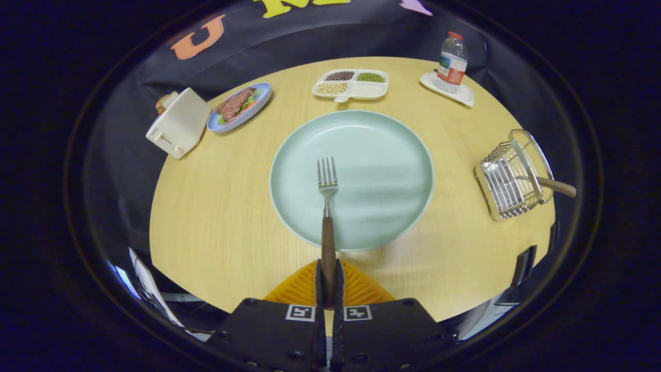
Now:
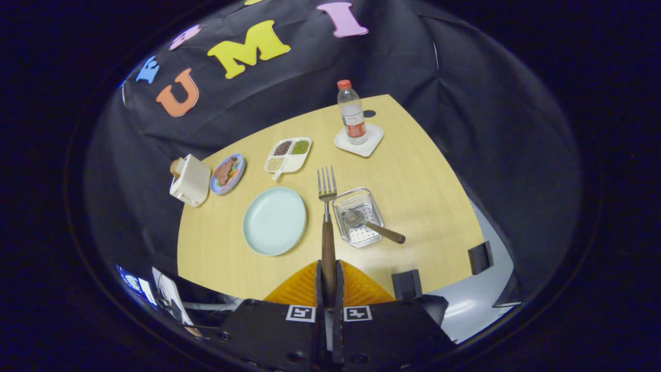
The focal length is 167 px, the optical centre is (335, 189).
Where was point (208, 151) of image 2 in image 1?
[211, 95]
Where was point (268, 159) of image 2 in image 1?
[318, 84]
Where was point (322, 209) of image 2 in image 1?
[440, 156]
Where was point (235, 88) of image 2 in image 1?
[269, 27]
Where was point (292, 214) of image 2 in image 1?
[390, 157]
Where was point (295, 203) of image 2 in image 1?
[393, 139]
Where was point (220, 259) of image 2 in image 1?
[208, 248]
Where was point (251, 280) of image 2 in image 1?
hidden
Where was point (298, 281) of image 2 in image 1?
on the gripper
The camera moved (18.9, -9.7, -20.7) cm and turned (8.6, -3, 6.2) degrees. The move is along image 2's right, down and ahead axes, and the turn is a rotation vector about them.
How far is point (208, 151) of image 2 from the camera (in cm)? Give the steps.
Same point in image 1: (211, 95)
Lens distortion: too large to triangulate
Depth by eye ≈ 83.2 cm
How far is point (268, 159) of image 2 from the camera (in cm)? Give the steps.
Same point in image 1: (318, 84)
Lens distortion: too large to triangulate
Depth by eye ≈ 55.5 cm
